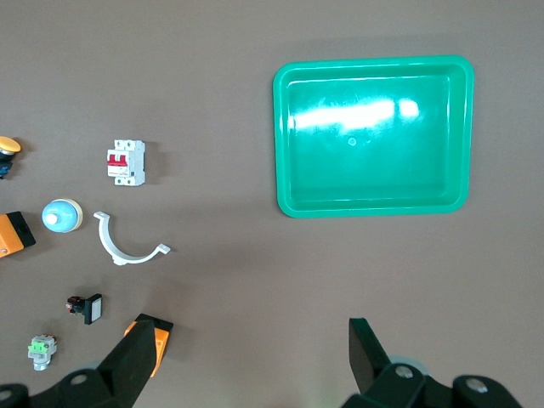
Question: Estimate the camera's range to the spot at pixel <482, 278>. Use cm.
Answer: 61.8 centimeters, roughly.

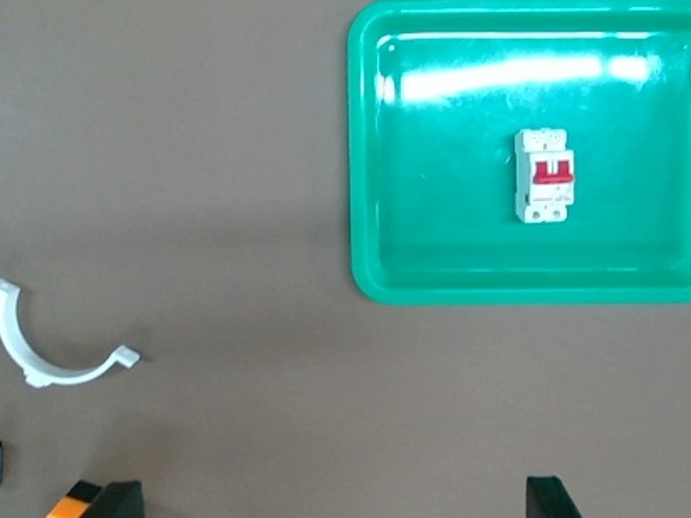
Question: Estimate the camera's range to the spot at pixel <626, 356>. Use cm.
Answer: 60.5 centimeters, roughly.

